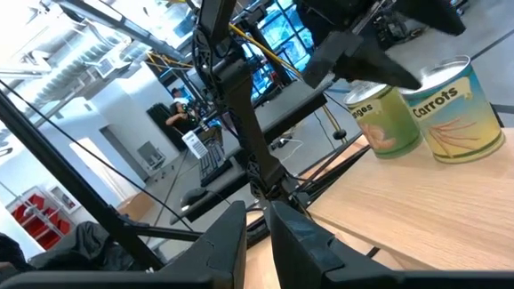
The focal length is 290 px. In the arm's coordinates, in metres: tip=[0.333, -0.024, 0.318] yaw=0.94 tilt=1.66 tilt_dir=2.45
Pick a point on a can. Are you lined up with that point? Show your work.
Can: pixel (452, 112)
Where the gripper would land if it went straight down: below the image
Gap right in the image ≈ 0.190 m
Gap up in the image ≈ 0.197 m
Image right, in the arm's axes = (cos(yaw), sin(yaw)) = (cos(0.94), sin(0.94)) = (0.590, 0.808)
Image up, in the arm's axes = (-sin(yaw), cos(yaw)) = (-0.808, 0.590)
Move = gap right × image right + gap up × image up = 0.190 × (0.590, 0.808) + 0.197 × (-0.808, 0.590) = (-0.047, 0.270) m
Goal = tip + move = (0.333, -0.024) + (-0.047, 0.270) = (0.286, 0.246) m
Distance to move = √((-0.047)² + 0.270²) = 0.274 m
Lined up (within 0.02 m)? 0.274 ≥ 0.02, so no
